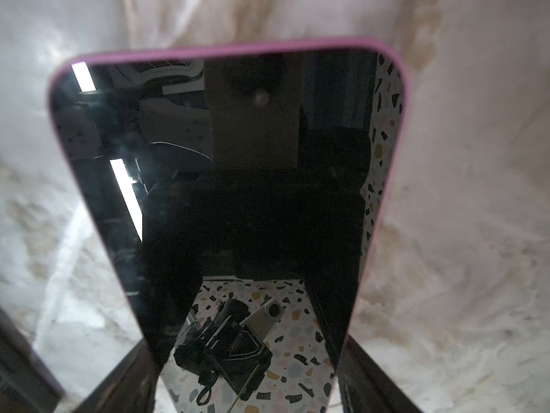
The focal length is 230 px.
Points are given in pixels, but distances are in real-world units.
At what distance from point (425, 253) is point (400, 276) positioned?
10 mm

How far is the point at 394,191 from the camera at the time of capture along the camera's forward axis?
0.222ft

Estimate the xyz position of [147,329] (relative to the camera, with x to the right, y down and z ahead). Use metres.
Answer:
(-0.047, 0.042, 0.078)

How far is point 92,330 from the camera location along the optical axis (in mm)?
80

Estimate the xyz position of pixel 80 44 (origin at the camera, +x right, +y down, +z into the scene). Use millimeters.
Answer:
(-40, -31, 44)

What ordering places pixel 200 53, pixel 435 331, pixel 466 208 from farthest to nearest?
pixel 435 331, pixel 466 208, pixel 200 53

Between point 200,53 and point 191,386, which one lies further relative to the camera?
point 191,386

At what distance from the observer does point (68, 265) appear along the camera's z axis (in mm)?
66

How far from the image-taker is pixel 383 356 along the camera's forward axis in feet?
0.340

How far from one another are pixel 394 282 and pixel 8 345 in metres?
0.149

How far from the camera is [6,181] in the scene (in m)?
0.053

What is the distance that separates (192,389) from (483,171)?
11.6cm

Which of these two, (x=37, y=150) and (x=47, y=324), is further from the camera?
(x=47, y=324)

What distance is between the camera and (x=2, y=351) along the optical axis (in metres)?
0.077

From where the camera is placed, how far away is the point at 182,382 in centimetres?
8.4

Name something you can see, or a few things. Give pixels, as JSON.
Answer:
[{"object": "pink-edged phone", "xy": [244, 161]}]

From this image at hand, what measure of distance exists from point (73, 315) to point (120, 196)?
0.171ft

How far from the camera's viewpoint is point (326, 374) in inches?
3.70
